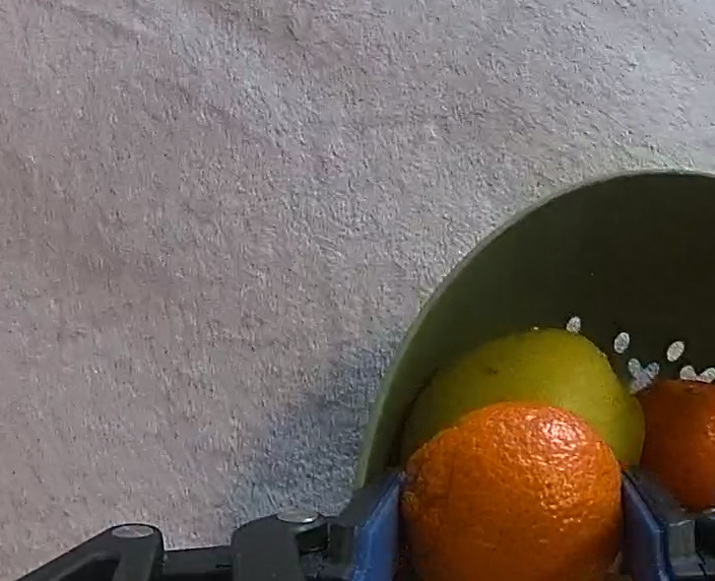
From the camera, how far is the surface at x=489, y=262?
About 6.9 in from the camera.
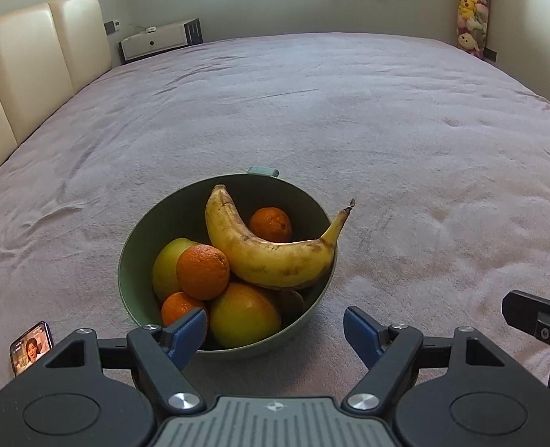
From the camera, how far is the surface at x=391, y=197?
About 15.2 in from the camera.
